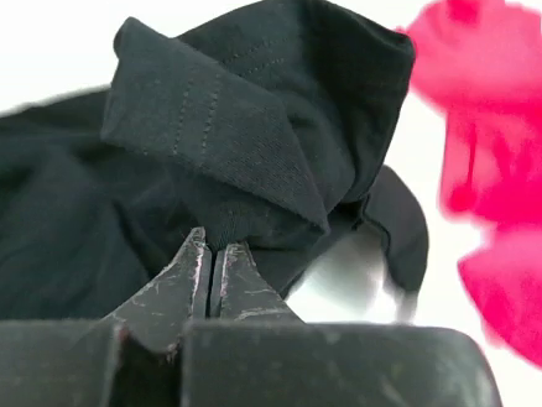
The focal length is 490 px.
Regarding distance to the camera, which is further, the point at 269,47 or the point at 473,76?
the point at 473,76

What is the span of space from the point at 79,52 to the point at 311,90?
9.76 inches

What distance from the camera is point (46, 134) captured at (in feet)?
1.07

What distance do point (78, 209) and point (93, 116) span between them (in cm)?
7.2

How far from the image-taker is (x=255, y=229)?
147 millimetres

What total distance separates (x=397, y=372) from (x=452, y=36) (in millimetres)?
529

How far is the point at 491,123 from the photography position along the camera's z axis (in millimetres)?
492

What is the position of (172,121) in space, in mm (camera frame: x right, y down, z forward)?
(-28, -23, 135)

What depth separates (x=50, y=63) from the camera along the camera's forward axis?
0.34 metres

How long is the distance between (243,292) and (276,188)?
2.25 inches

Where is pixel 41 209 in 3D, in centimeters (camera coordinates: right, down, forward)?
(-15.0, 0.4, 30.7)

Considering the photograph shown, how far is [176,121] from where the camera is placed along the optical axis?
13.5cm

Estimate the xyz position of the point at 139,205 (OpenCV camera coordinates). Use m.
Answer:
(-0.088, 0.002, 0.321)

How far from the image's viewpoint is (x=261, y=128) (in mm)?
147

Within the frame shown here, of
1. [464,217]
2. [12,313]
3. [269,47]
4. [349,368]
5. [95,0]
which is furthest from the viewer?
[464,217]

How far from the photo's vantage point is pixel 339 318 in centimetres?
40.8

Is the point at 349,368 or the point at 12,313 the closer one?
the point at 349,368

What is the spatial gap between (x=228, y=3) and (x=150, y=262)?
0.776ft

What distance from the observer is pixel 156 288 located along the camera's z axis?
96mm

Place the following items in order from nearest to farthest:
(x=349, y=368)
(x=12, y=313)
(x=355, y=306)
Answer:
(x=349, y=368)
(x=12, y=313)
(x=355, y=306)

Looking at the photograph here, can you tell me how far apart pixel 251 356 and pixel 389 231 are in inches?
15.40

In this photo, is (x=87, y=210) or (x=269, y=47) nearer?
(x=269, y=47)

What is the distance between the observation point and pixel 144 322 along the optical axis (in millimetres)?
79
